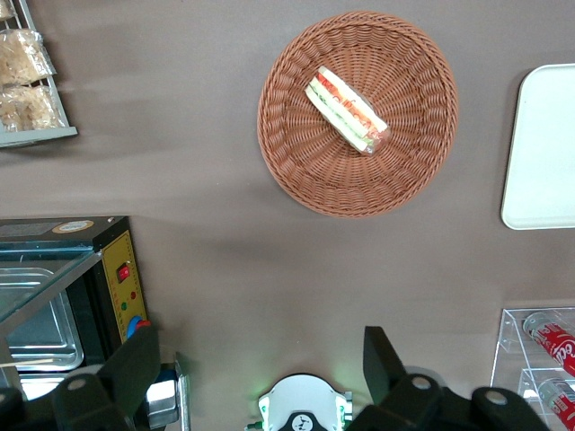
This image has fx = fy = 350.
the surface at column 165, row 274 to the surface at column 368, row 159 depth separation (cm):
10
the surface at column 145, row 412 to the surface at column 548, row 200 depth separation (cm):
11
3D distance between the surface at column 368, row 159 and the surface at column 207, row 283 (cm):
38
